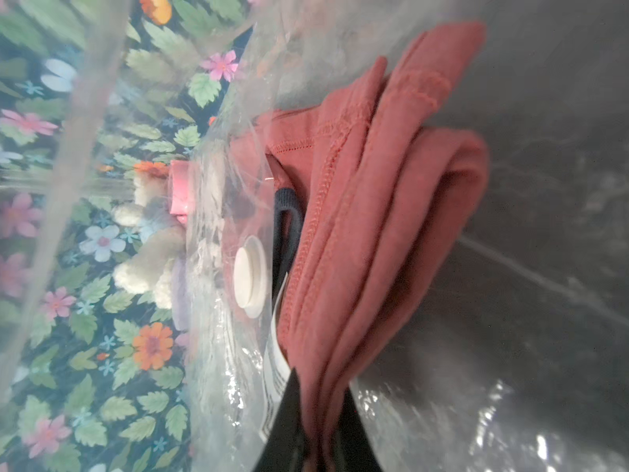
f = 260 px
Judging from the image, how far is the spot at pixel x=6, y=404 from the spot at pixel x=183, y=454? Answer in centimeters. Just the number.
37.8
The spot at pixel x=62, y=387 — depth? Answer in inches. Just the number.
22.4
